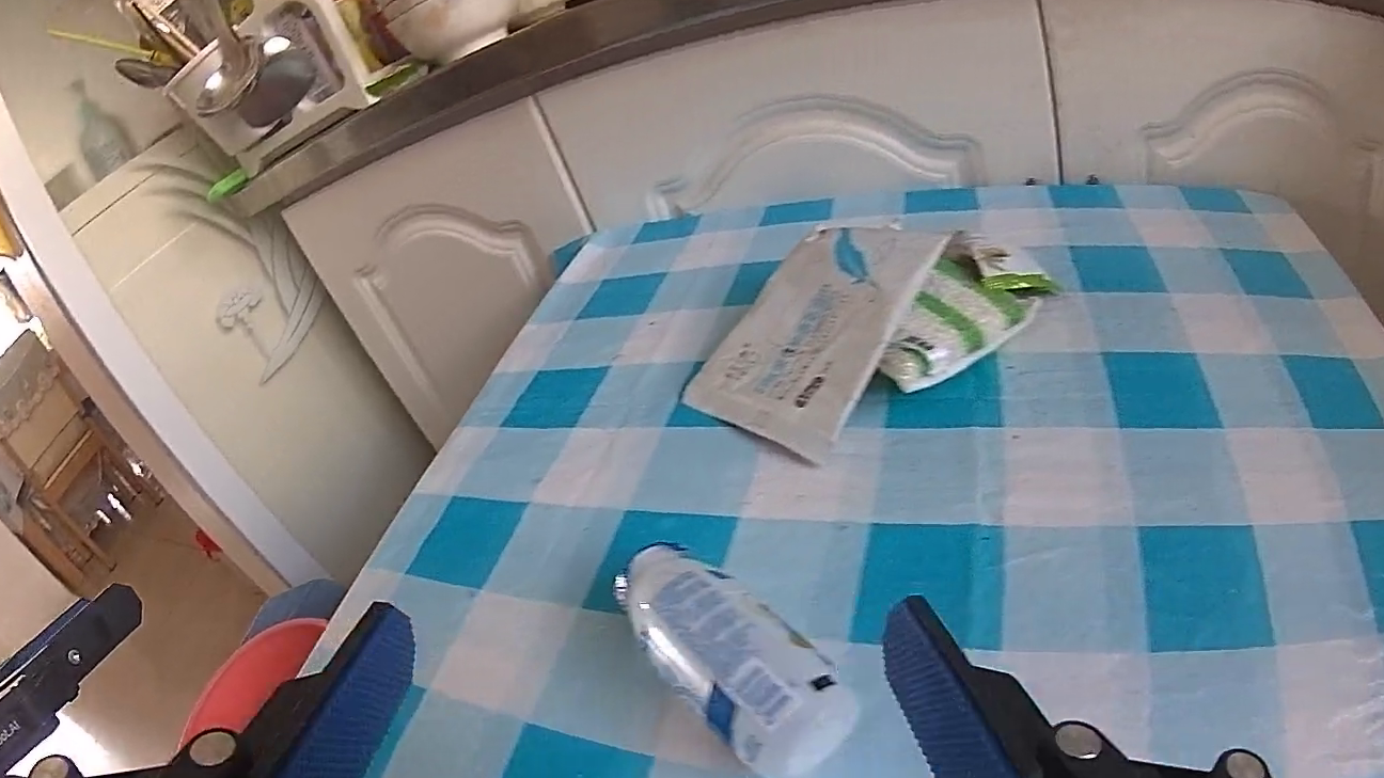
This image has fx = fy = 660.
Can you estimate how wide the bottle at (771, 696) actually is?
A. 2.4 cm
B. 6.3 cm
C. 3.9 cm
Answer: C. 3.9 cm
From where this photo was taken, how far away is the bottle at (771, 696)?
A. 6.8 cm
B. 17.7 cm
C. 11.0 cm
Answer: B. 17.7 cm
